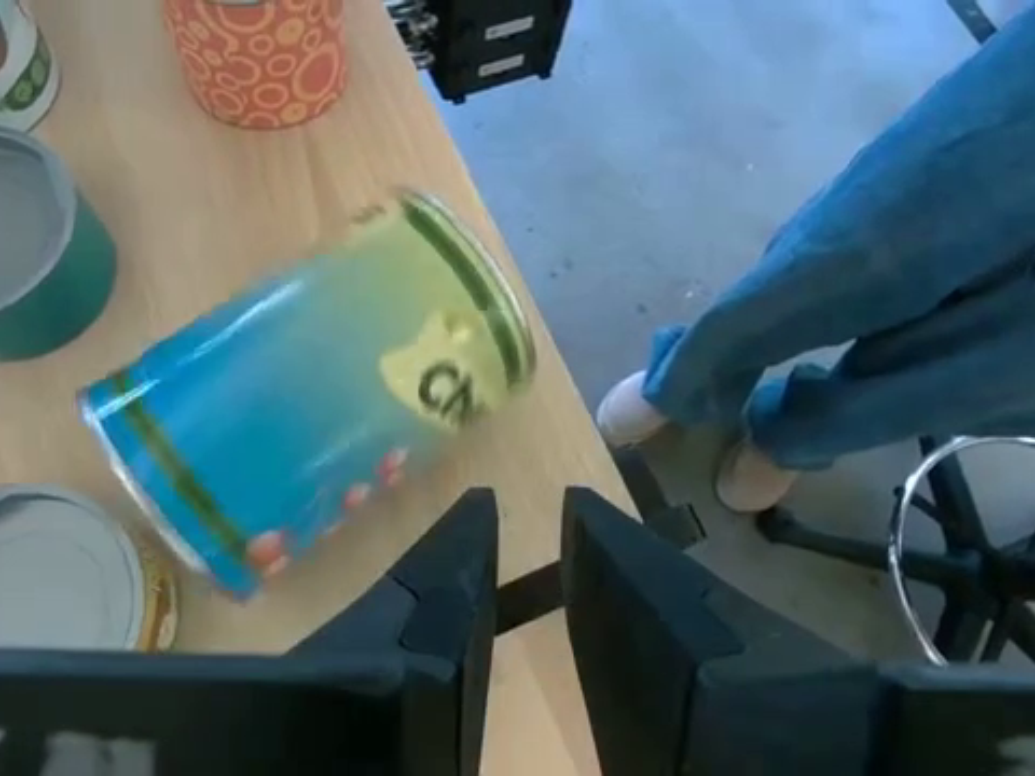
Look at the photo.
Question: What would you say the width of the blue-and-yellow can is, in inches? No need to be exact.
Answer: 2 in

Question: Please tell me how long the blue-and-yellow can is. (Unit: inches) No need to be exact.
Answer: 4 in

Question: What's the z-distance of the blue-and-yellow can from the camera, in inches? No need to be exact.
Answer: 6 in

